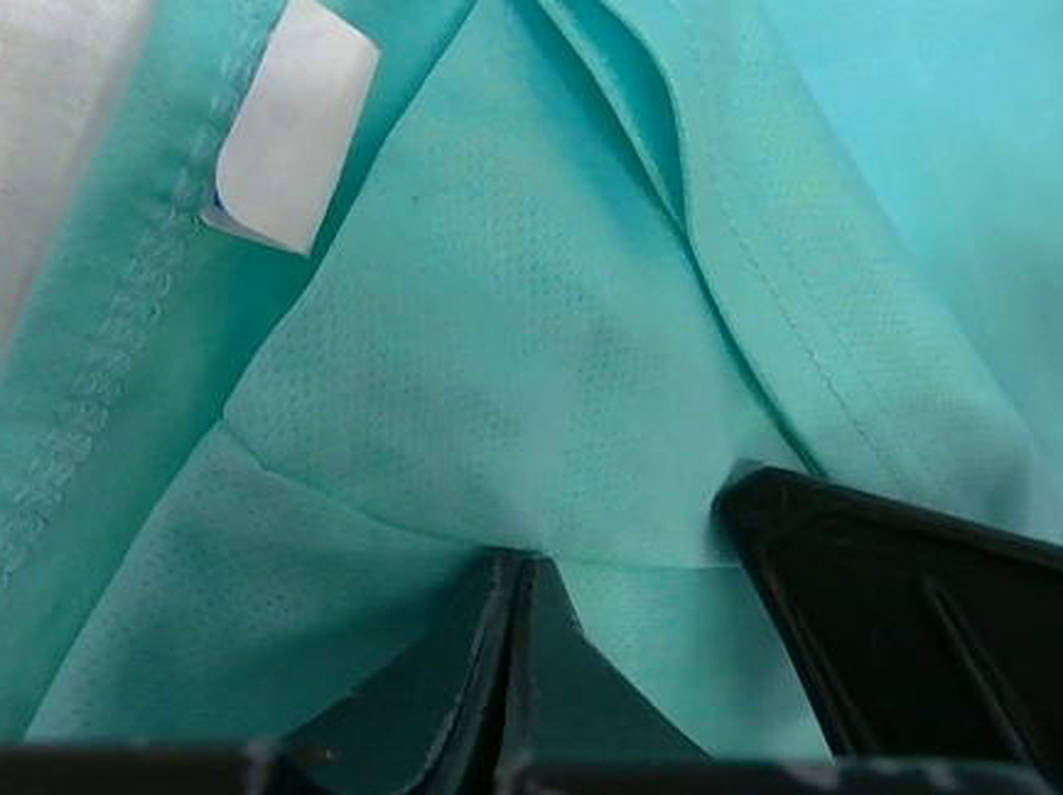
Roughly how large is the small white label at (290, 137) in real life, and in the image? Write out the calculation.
Actual span: about 3.0 cm
Edge pixels: (249, 240), (338, 19)
Span in pixels = sqrt((338 - 249)^2 + (240 - 19)^2) = 238 px
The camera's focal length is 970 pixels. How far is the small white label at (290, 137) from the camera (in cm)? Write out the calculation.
Depth = focal length * actual span / span in pixels = 970 * 3.0 / 238 = 12.2 cm
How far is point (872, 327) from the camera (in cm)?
17.3
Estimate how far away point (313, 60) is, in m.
0.119
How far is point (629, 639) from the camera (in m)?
0.164
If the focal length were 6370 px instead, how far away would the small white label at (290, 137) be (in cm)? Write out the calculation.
Depth = focal length * actual span / span in pixels = 6370 * 3.0 / 238 = 80.3 cm
